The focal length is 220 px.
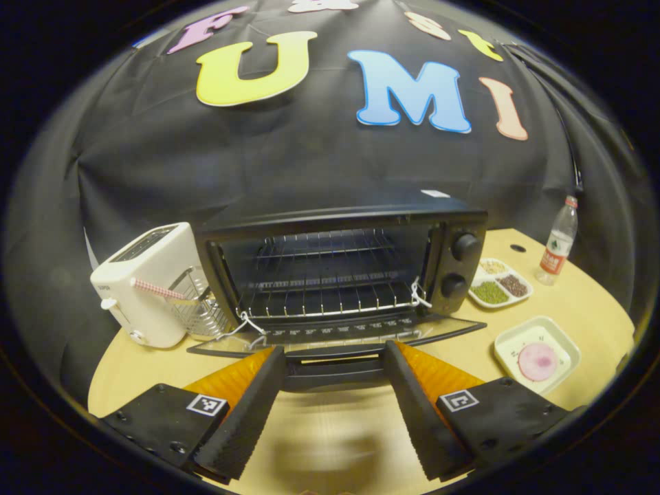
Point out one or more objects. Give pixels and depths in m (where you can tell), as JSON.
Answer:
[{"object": "small square white plate", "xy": [507, 344]}, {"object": "white toaster", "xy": [146, 286], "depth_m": 0.218}, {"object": "black electric oven", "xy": [335, 223], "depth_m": 0.210}, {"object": "plastic bottle", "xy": [555, 244]}, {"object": "wire rack", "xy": [328, 302]}, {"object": "wire basket", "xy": [194, 316]}]

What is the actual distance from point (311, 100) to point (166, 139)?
1.236ft

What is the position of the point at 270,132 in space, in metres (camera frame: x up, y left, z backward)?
(0.298, 0.134, -0.424)

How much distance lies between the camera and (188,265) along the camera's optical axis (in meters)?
0.347

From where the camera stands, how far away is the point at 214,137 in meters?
0.405

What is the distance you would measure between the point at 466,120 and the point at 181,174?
2.584 ft

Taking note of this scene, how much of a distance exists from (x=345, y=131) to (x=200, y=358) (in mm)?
585

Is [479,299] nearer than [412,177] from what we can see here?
Yes

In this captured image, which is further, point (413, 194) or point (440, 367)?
point (413, 194)

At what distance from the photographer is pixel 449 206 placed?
0.226 m

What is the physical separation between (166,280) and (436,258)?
38.9 cm

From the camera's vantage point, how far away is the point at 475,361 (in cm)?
20.9

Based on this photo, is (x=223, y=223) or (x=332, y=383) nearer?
(x=332, y=383)

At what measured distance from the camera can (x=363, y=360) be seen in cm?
14.3

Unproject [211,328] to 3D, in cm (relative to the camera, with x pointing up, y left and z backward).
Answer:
(-14.3, 18.7, -28.8)

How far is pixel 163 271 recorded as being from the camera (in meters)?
0.268

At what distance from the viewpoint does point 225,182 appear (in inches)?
18.30

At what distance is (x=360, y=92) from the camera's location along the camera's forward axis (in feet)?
1.300
